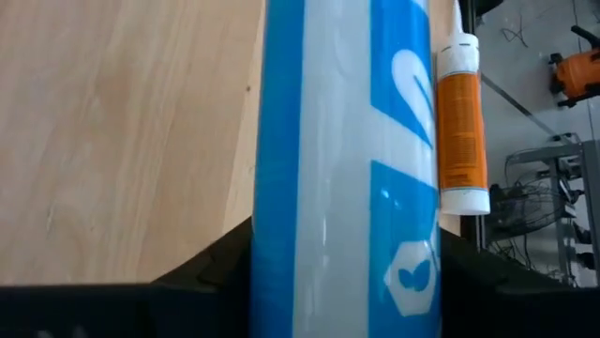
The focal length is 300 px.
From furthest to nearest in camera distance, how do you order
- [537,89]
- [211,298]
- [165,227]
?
[537,89], [165,227], [211,298]

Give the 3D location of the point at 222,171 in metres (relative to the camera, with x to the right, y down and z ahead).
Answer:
(-0.052, 0.000, 0.203)

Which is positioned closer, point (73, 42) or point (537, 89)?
point (73, 42)

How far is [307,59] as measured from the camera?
0.070m

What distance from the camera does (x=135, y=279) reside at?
0.167 metres

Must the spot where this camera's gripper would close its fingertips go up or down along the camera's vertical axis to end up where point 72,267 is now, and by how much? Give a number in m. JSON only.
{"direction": "down", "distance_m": 0.030}

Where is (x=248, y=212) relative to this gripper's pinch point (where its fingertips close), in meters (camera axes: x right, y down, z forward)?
(-0.046, 0.010, 0.100)

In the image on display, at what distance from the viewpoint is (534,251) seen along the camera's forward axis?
208.1cm

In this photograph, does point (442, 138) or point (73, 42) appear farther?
point (442, 138)

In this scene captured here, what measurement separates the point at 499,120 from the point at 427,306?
263.5cm

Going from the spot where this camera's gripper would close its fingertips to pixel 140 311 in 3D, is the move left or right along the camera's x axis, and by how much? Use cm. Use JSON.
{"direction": "left", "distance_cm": 3.0}

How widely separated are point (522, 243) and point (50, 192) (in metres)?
2.541

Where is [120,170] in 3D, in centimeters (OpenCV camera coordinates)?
(-10.2, -0.1, 17.0)

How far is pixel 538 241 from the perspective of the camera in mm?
2129

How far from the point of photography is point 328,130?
2.62 inches

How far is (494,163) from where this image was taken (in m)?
2.104

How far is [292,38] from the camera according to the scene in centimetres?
7.2

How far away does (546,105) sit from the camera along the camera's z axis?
2.776m

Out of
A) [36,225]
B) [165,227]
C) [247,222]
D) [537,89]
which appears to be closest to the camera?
[247,222]

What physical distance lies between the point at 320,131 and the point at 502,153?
2.584 meters

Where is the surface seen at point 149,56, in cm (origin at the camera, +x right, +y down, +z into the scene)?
(-9.3, -7.0, 18.6)

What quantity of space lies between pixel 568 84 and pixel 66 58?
3966mm

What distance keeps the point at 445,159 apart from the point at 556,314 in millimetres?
321

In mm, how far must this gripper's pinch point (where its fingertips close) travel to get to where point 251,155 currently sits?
120

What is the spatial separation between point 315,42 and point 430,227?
0.162 ft

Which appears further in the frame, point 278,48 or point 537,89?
point 537,89

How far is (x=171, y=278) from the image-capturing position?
60 mm
